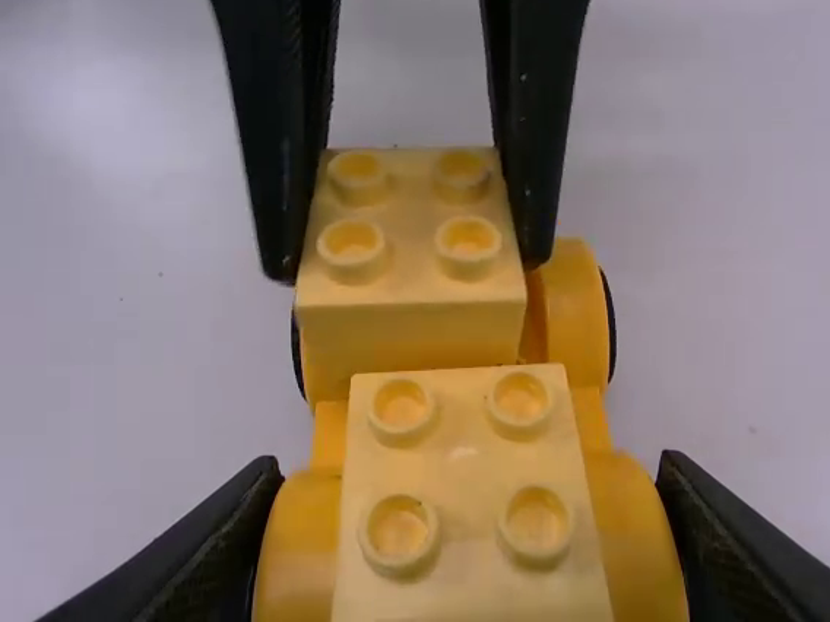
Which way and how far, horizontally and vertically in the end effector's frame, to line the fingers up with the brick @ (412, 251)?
0.4 inches left and 1.5 inches up
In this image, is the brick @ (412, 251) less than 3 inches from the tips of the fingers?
yes
